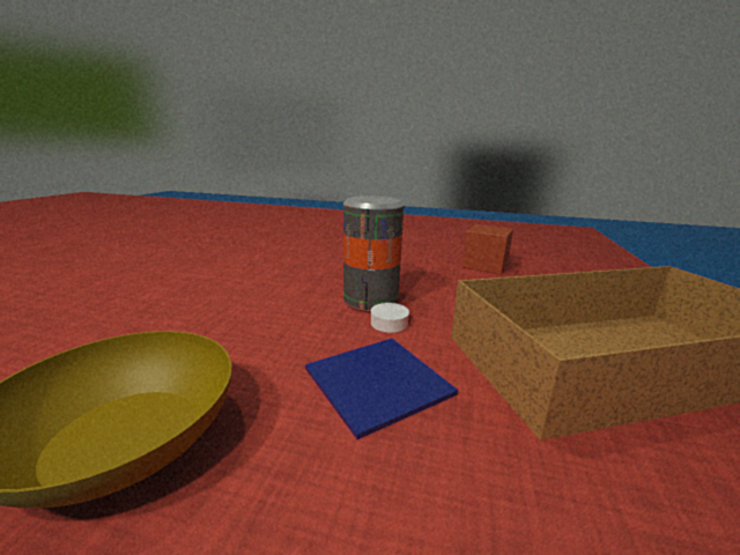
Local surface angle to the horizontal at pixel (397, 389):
0°
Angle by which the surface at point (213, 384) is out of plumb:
41°
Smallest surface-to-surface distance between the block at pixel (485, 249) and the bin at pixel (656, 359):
15.7 centimeters
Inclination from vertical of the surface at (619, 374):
0°
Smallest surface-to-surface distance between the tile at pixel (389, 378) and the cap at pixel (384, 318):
1.9 centimeters
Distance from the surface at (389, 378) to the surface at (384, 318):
8.5 centimeters
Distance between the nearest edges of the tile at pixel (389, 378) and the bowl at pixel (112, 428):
6.7 centimeters
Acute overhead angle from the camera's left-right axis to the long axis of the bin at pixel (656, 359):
13°
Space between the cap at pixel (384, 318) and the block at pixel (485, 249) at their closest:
20.6 centimeters
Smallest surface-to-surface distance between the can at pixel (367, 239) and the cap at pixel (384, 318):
0.5 centimeters
